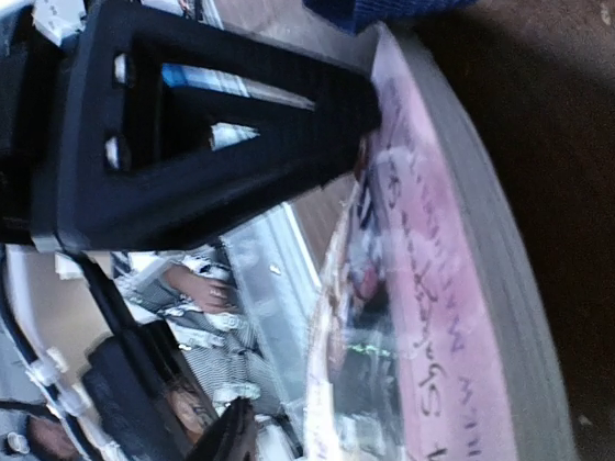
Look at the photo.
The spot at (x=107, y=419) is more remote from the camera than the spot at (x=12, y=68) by 2 cm.
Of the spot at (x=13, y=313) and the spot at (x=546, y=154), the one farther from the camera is the spot at (x=13, y=313).
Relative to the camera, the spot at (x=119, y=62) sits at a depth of 8 cm.
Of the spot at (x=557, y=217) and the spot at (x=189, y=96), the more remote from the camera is the spot at (x=189, y=96).
